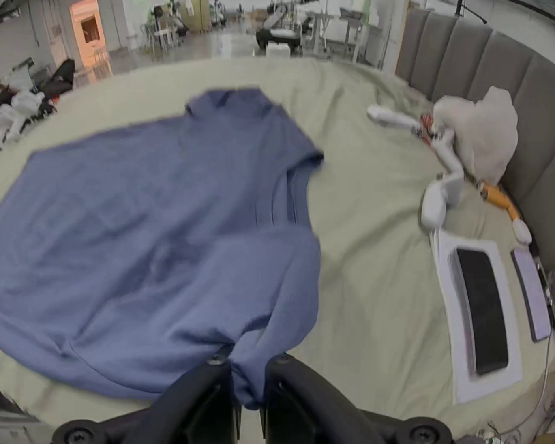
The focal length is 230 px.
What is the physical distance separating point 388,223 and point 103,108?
757 millimetres

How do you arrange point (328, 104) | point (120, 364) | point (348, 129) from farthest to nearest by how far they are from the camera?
point (328, 104) → point (348, 129) → point (120, 364)

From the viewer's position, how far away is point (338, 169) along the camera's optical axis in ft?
1.091

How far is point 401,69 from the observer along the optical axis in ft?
2.501

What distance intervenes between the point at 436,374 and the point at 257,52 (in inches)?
159.26

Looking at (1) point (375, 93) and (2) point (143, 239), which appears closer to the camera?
(2) point (143, 239)

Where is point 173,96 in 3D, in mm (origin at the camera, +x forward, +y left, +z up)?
(501, 257, 332)

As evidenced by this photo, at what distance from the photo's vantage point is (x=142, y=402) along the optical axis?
13.0 cm

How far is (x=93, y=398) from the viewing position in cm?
12.2

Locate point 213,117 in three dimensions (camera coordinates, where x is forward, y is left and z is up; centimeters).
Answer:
(41.4, 12.1, 20.8)

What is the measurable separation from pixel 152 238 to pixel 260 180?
0.153 metres

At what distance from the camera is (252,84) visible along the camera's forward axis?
550 mm

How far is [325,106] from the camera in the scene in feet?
1.549

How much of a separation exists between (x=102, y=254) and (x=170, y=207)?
0.339 ft

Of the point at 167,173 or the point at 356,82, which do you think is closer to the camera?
the point at 167,173

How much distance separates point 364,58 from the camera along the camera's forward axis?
3.136 meters

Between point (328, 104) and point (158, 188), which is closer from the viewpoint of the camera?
point (158, 188)

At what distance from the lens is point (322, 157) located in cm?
33.5

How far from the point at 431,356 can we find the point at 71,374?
0.355 m

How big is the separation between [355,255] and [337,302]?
6.1 cm

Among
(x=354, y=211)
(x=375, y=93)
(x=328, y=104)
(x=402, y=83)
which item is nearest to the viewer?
(x=354, y=211)

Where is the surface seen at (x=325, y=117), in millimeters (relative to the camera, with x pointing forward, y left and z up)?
(436, -100, 213)

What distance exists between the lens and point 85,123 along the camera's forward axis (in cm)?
44.0
